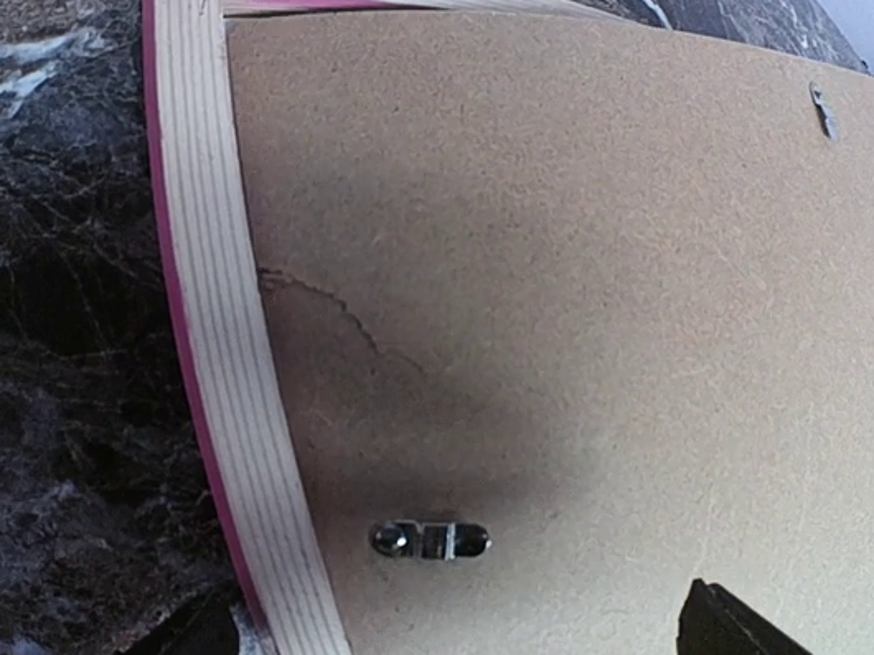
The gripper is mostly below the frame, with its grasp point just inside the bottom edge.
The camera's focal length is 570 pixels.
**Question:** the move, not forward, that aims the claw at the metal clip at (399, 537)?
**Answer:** 0.012 meters left, 0.001 meters up

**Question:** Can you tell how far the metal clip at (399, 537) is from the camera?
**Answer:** 0.114 meters

